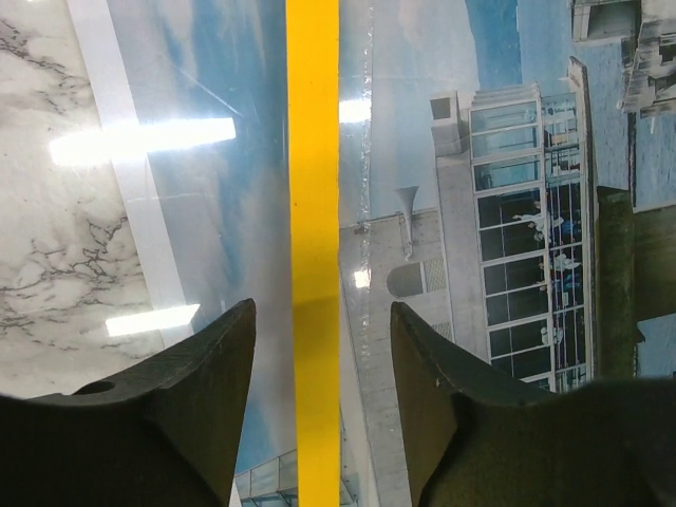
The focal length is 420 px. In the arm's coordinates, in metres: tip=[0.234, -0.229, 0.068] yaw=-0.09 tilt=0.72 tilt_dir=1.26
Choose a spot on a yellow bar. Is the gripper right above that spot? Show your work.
Yellow bar: at (313, 21)
Spot straight below the gripper: (312, 291)
Error right in the picture ~ 0.000 m
Error up in the picture ~ 0.106 m
Picture right, in the arm's axes = (cos(yaw), sin(yaw)) = (cos(-0.09), sin(-0.09)) = (0.996, -0.090)
Picture up, in the arm's axes = (-sin(yaw), cos(yaw)) = (0.090, 0.996)
Move = error right * picture right + error up * picture up = 0.000 * (0.996, -0.090) + 0.106 * (0.090, 0.996) = (0.010, 0.106) m
New position = tip + move = (0.234, -0.229) + (0.010, 0.106) = (0.244, -0.123) m
Length of the move = sqrt(0.010**2 + 0.106**2) = 0.106 m
Lined up (within 0.02 m)? 0.106 >= 0.02, so no
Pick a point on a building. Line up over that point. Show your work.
Building: at (493, 266)
Spot straight below the gripper: (312, 291)
Error right in the picture ~ 0.096 m
Error up in the picture ~ 0.004 m
Picture right, in the arm's axes = (cos(yaw), sin(yaw)) = (cos(-0.09), sin(-0.09)) = (0.996, -0.090)
Picture up, in the arm's axes = (-sin(yaw), cos(yaw)) = (0.090, 0.996)
Move = error right * picture right + error up * picture up = 0.096 * (0.996, -0.090) + 0.004 * (0.090, 0.996) = (0.096, -0.005) m
New position = tip + move = (0.234, -0.229) + (0.096, -0.005) = (0.330, -0.234) m
Length of the move = sqrt(0.096**2 + (-0.005)**2) = 0.096 m
Lined up before moving (within 0.02 m)? 0.096 >= 0.02, so no
